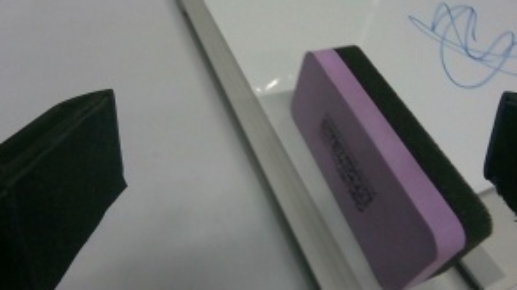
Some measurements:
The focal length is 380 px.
After turning this image 90 degrees to the right, is the blue scribble in the bottom or top half?
Bottom
Would a gripper moving from the blue scribble to the purple magnetic eraser need to go leftward in the frame?
Yes
In a depth map from this camera where larger values mean farther, would the purple magnetic eraser have a smaller value than the blue scribble?
Yes
If someone denied that the purple magnetic eraser is nearer the camera than the blue scribble, would they be right or wrong?
Wrong
Which way does the purple magnetic eraser travel if it's shoved outward, away from the photo's middle, left or right?
Right
